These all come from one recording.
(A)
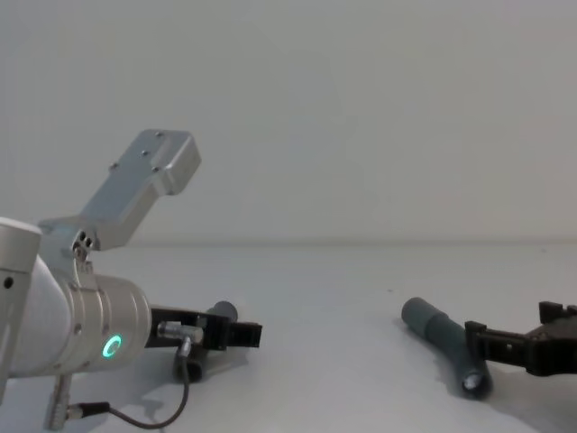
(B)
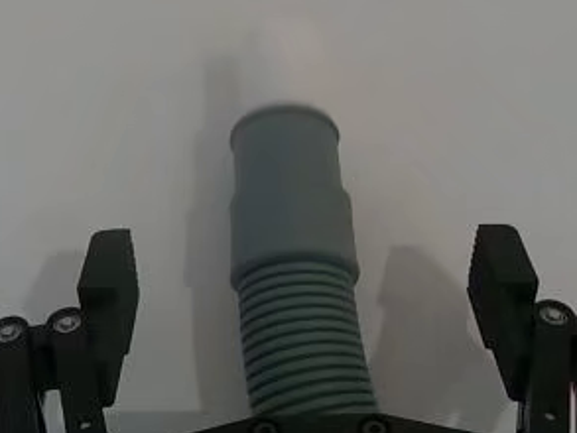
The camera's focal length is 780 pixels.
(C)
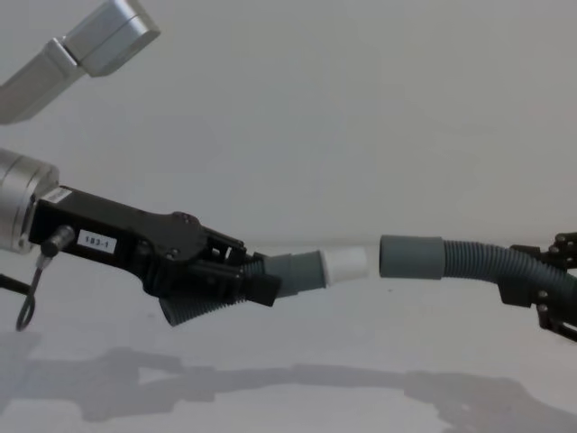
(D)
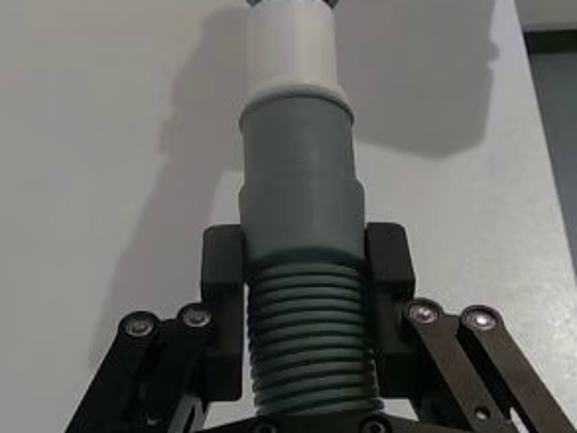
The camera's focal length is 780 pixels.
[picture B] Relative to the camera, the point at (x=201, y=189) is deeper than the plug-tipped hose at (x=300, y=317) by 1.6 inches.
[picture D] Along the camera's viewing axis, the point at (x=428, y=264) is 10.9 inches out.
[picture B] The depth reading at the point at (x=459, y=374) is 6.7 inches.
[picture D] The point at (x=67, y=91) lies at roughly 12.6 inches from the camera.
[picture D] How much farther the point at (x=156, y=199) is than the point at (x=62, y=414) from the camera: 2.2 inches.
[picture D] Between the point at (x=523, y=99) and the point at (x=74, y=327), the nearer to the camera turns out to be the point at (x=74, y=327).
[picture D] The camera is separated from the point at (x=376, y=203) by 11.5 inches.
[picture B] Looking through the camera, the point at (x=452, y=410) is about 6.6 inches away.
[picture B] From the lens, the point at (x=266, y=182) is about 6.6 inches away.
